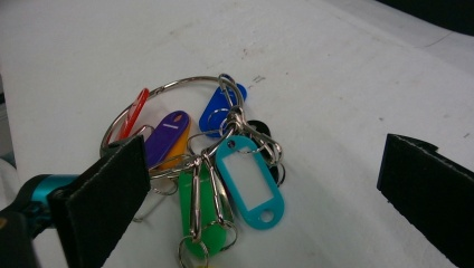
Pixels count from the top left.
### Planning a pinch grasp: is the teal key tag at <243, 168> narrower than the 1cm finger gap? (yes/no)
No

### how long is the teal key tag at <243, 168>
Approximately 4.7cm

